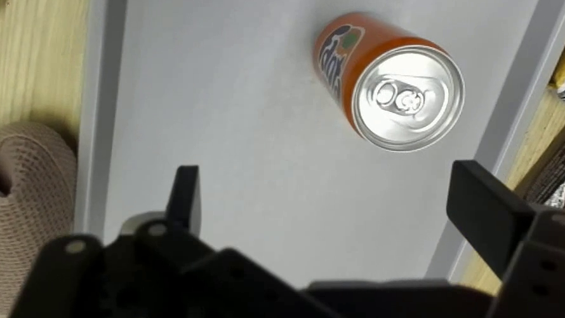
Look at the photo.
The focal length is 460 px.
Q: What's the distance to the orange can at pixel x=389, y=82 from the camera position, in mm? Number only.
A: 224
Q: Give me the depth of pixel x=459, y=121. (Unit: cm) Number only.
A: 35.0
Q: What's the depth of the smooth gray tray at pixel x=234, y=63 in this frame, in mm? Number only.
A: 313
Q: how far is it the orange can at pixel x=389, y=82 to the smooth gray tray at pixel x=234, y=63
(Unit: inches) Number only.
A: 4.9
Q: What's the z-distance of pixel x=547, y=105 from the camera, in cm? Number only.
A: 35.4
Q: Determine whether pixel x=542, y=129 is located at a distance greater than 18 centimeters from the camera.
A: yes
